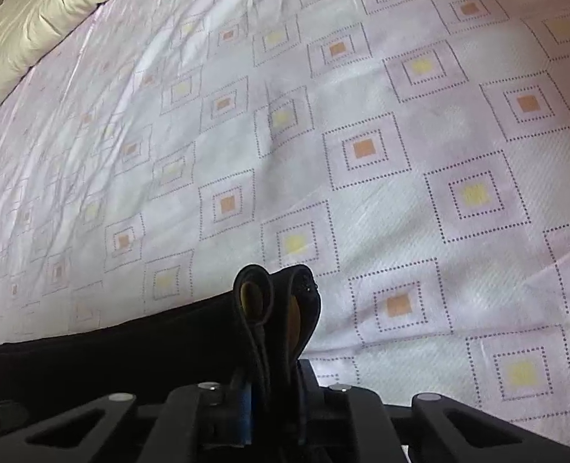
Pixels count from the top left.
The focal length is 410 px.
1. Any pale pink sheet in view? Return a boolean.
True
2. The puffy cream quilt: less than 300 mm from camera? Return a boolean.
False
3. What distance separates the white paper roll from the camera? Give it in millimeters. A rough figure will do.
Not visible.
